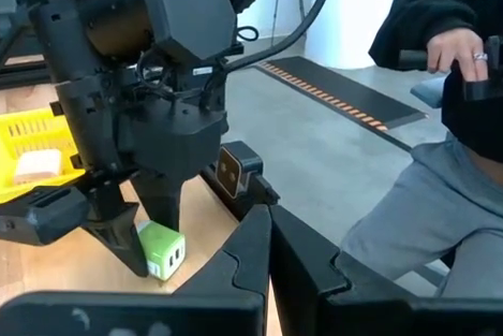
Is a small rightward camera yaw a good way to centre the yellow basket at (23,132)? no
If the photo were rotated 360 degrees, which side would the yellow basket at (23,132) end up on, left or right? left
